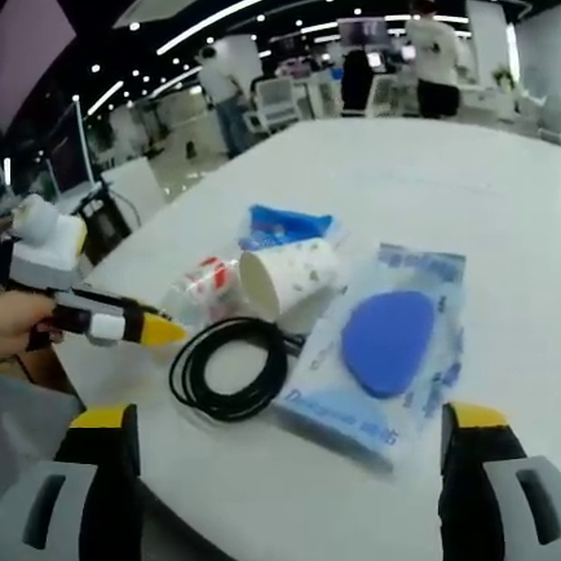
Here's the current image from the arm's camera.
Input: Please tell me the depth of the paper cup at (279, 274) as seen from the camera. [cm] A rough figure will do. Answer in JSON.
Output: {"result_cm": 23}
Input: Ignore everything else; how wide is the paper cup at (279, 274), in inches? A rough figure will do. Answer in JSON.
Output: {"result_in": 2}
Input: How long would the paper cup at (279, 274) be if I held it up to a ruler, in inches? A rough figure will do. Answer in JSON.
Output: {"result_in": 4}
